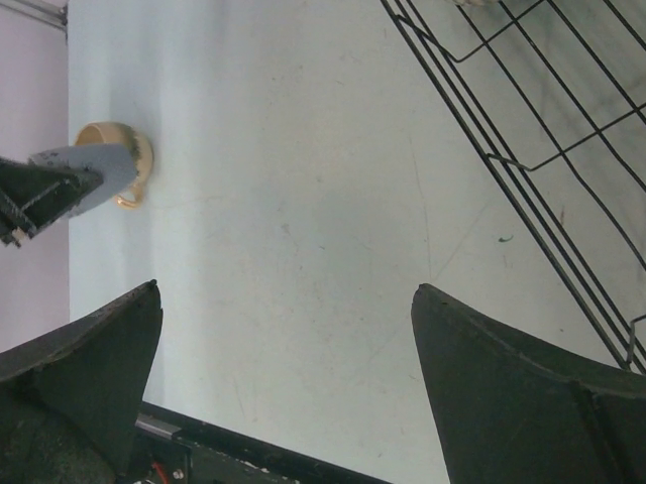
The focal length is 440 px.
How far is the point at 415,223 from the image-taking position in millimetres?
438

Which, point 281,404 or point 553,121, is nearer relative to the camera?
point 553,121

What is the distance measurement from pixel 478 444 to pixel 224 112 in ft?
1.775

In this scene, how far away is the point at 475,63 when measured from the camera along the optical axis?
40.7cm

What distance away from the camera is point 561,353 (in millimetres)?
92

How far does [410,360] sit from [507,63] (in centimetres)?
29.0

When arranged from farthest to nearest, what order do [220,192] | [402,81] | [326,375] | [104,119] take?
[104,119] → [220,192] → [326,375] → [402,81]

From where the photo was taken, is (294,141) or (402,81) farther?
(294,141)

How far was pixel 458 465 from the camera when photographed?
0.111 m

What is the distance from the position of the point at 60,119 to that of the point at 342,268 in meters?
0.706

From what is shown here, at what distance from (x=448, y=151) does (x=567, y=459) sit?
0.379 meters

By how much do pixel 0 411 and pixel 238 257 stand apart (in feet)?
1.635

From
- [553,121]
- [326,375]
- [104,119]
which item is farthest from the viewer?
[104,119]

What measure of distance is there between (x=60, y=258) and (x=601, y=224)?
0.889 m

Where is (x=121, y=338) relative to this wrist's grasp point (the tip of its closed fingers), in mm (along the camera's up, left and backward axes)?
(-8, 39, 40)

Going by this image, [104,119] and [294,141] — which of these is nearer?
[294,141]

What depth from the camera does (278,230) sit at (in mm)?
523

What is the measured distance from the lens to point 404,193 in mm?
443

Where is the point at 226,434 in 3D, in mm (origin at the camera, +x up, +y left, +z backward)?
(-258, 130, -574)

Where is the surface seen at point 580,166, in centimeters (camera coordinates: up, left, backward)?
(6.1, -20.8, -36.7)

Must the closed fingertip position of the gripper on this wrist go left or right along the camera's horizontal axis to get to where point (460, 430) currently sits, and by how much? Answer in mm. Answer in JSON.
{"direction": "right", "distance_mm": 47}

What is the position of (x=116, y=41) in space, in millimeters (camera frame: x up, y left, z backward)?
(331, 341, -691)

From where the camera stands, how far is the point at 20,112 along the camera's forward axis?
0.765 metres

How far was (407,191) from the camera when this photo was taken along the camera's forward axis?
17.40 inches

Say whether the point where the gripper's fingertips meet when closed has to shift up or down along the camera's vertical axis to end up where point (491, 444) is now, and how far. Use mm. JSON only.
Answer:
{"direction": "down", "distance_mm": 26}

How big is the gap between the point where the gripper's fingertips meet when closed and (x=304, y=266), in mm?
357

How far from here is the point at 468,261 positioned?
0.413 m
